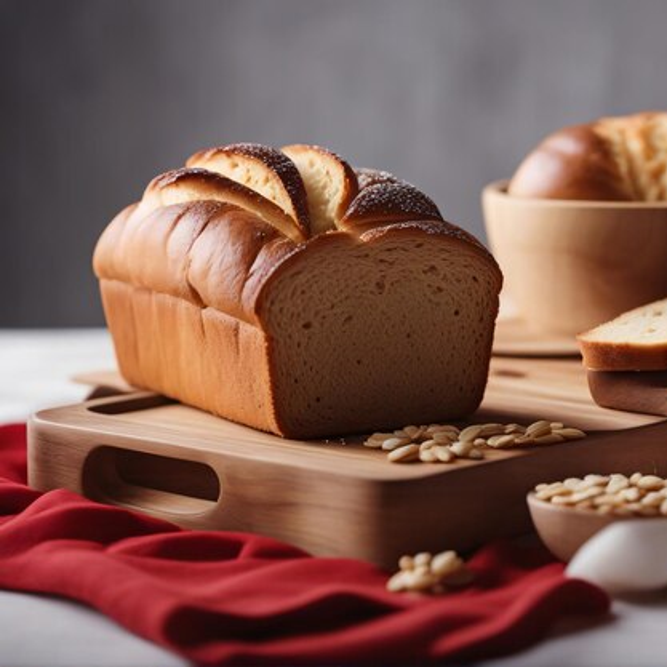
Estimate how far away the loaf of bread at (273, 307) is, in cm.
107.1
